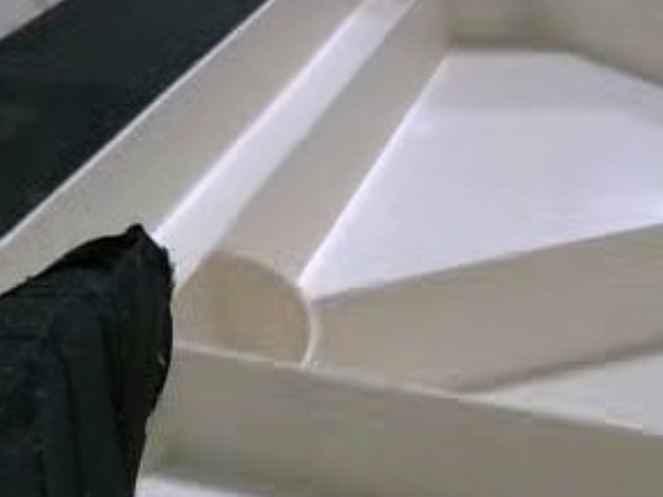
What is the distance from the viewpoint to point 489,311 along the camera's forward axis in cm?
19.5

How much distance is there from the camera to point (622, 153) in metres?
0.274

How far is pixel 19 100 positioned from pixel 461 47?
17.8 centimetres

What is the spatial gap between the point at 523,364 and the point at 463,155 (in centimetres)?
10.3

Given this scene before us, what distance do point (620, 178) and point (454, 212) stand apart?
0.050m

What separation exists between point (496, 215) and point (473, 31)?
0.108 m

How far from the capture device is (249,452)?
17.6cm

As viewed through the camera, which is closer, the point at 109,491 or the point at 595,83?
the point at 109,491

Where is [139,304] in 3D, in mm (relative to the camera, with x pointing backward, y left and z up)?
(-97, 20, -6)

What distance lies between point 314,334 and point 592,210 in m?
0.100

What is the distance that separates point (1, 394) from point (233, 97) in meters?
0.245

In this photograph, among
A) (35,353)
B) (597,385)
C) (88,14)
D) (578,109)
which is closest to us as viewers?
(35,353)

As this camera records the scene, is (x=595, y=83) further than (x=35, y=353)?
Yes

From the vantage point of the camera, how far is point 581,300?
19.5 cm

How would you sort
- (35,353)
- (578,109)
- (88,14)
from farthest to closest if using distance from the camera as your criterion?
(88,14), (578,109), (35,353)

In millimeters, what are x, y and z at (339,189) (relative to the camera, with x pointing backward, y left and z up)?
(-270, -2, 17)

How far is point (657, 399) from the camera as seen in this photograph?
187mm

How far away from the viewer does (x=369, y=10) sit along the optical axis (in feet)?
1.255

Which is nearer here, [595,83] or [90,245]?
[90,245]

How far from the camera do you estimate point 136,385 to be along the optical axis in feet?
0.310

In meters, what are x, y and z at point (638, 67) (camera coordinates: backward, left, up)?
(-0.310, -0.106, 0.062)

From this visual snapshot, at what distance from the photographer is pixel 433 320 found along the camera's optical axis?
195 millimetres

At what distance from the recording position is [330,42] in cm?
36.1
